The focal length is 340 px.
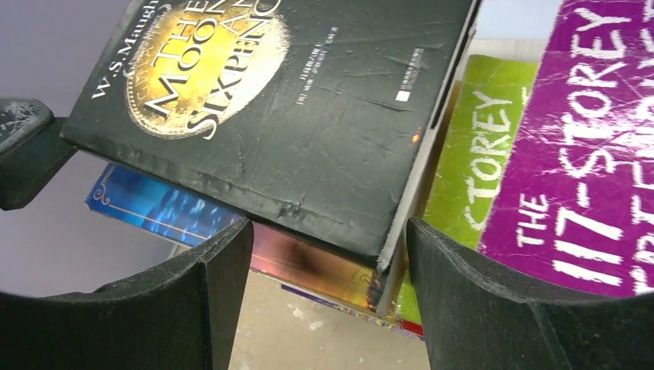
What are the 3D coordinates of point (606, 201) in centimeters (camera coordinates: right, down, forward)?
(8.8, 0.3, 10.7)

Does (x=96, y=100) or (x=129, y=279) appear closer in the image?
(x=129, y=279)

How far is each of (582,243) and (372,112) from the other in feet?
0.28

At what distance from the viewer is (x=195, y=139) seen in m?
0.16

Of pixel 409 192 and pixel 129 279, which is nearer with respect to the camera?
pixel 129 279

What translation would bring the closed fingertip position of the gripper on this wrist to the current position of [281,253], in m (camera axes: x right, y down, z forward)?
(-0.024, 0.015, 0.015)

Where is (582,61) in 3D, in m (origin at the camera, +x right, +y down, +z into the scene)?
(0.092, -0.048, 0.123)

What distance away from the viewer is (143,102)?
0.18 metres

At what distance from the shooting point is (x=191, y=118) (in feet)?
0.55

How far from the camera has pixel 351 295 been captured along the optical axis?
0.15 meters

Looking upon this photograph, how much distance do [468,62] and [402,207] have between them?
93 millimetres

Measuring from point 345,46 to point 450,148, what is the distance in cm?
6.7

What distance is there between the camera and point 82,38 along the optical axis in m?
0.50

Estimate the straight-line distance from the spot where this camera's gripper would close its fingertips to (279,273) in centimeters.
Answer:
3.6

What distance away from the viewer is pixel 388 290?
147mm

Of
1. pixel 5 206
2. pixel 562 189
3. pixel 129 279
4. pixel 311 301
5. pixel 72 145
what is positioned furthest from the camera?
pixel 311 301

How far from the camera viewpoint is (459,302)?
90 mm

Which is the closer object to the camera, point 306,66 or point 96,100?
point 306,66

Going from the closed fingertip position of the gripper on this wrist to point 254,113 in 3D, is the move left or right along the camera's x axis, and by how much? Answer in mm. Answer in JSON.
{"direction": "left", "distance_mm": 35}

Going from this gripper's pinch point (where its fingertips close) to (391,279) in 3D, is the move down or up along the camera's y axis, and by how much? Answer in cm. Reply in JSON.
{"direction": "down", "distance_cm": 2.4}

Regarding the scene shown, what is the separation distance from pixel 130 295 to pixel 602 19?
0.17 metres

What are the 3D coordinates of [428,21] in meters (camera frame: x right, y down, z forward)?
(0.039, -0.070, 0.136)

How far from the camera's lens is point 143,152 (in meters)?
0.17

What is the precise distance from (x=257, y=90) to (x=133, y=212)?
0.391ft

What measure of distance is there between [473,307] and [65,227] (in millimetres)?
644

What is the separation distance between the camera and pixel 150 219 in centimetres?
20.1

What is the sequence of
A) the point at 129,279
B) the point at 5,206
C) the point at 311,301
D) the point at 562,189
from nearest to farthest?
the point at 129,279 < the point at 562,189 < the point at 5,206 < the point at 311,301
